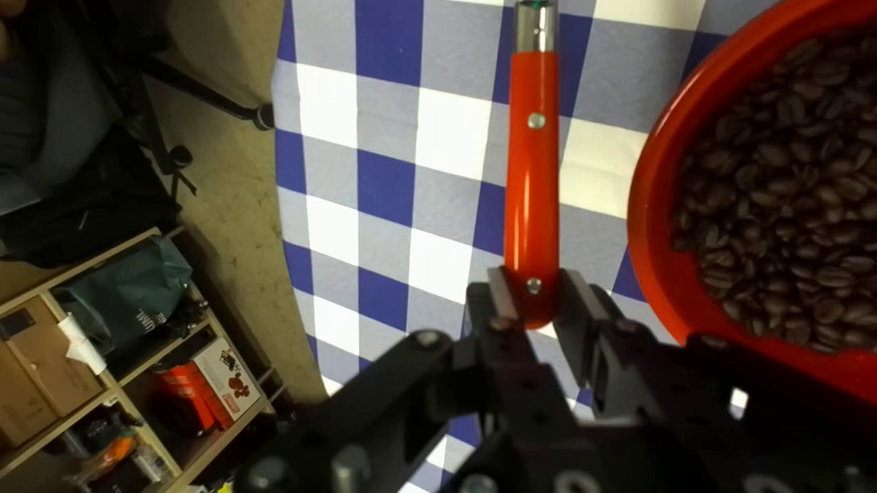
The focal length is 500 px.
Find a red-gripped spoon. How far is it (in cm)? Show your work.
Position in the image: (533, 179)
Edges: (507, 164), (558, 164)
Apparent size = 558 − 507 = 51 px
True size ≈ 1.6 cm
Depth = focal length × true size ÷ apparent size = 500 × 1.6 ÷ 51 = 15.7 cm
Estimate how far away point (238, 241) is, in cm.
163.2
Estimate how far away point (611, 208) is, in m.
0.248
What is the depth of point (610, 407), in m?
0.125
